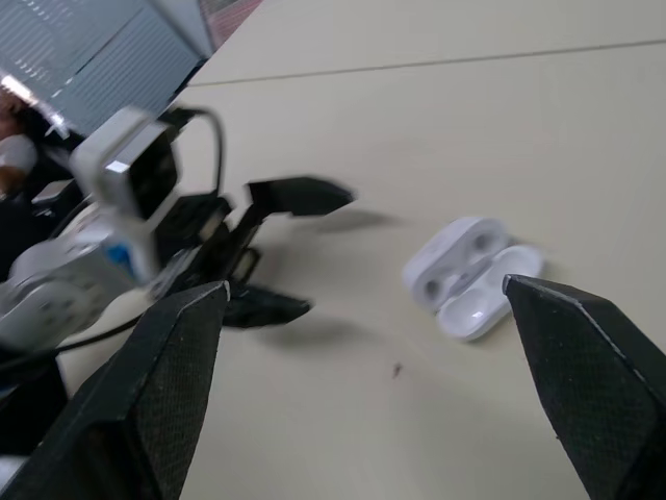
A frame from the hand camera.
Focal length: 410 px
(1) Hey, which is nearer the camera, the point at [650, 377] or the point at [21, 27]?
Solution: the point at [650, 377]
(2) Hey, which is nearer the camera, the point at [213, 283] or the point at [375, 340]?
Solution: the point at [213, 283]
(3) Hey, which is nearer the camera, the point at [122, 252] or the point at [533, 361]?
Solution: the point at [533, 361]
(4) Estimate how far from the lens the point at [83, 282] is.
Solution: approx. 25.7 cm
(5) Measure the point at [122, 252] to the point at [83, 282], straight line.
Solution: approx. 3.2 cm
